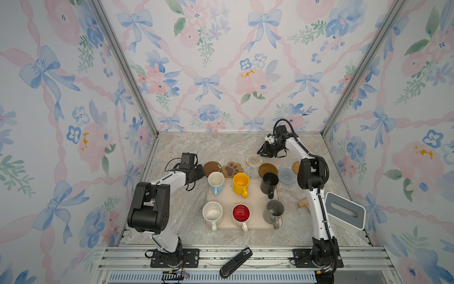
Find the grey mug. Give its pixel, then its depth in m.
(273, 209), 0.872 m
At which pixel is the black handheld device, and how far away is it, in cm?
(246, 252), 73.6 cm
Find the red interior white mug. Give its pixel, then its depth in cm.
(241, 213), 86.6 cm
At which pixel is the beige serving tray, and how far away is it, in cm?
(228, 197), 94.0 cm
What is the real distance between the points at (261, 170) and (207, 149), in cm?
36.9
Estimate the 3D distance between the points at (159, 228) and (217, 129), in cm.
86.6
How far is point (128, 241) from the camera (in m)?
0.799
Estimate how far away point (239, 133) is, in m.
1.248
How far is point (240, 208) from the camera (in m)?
0.832
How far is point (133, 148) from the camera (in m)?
1.007
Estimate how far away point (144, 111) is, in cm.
108.7
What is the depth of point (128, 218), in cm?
47.3
